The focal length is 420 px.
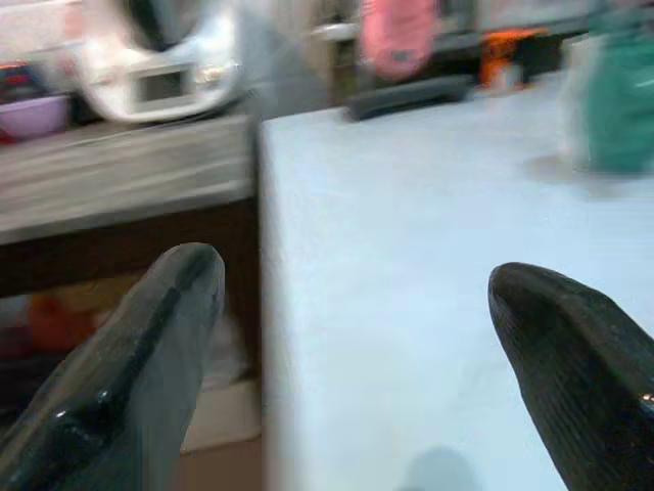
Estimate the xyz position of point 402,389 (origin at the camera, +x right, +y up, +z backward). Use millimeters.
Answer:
(29, -58, -168)

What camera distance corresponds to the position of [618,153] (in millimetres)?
321

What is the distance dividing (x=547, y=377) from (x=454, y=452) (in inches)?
2.98

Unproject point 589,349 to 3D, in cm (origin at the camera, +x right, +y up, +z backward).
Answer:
(4.1, -1.7, -6.5)

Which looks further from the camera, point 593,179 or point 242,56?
point 242,56

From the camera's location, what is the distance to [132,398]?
0.190ft

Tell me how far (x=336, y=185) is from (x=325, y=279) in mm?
157

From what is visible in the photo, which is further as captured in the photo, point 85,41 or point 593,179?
point 85,41

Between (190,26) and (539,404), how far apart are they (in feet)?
2.920

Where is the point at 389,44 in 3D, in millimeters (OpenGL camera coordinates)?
(93, 316, -653)

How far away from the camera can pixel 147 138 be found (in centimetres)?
71.1

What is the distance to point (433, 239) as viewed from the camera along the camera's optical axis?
10.66 inches

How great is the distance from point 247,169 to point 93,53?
1.846ft

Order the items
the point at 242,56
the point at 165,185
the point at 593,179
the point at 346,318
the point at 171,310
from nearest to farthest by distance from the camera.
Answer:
the point at 171,310
the point at 346,318
the point at 593,179
the point at 165,185
the point at 242,56

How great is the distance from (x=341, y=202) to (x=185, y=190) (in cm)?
18.3

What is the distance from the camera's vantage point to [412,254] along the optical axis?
0.259 meters

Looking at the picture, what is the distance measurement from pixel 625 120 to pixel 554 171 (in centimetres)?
5.8

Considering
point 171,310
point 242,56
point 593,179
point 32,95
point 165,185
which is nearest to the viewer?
point 171,310

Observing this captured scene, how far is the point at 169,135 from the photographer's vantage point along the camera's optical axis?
0.703 metres

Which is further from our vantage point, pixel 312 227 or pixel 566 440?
pixel 312 227

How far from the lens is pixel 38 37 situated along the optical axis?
94.4cm

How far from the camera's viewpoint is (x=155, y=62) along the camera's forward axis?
0.781 m

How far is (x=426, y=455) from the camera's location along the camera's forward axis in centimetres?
14.0
